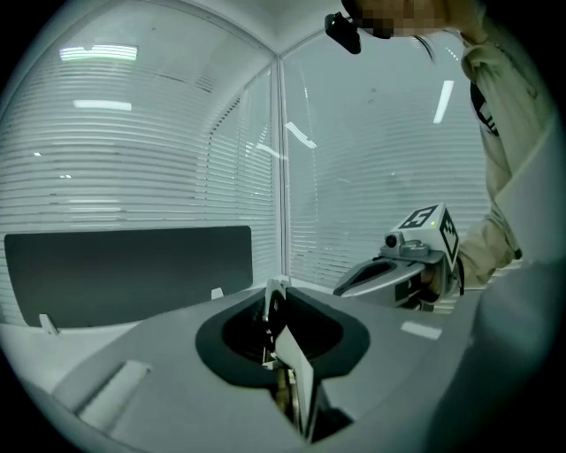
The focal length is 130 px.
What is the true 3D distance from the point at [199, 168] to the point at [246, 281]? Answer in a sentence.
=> The distance is about 42.8 centimeters.
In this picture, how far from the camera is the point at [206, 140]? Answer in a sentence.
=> The point at [206, 140] sits about 38.5 centimeters away.
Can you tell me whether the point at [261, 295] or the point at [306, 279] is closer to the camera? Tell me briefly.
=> The point at [261, 295].
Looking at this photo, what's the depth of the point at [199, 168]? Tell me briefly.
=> 37.8 centimeters from the camera.
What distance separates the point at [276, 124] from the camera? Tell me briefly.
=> About 62.2 centimeters.
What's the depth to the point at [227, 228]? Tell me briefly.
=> Roughly 41.7 centimeters from the viewpoint.
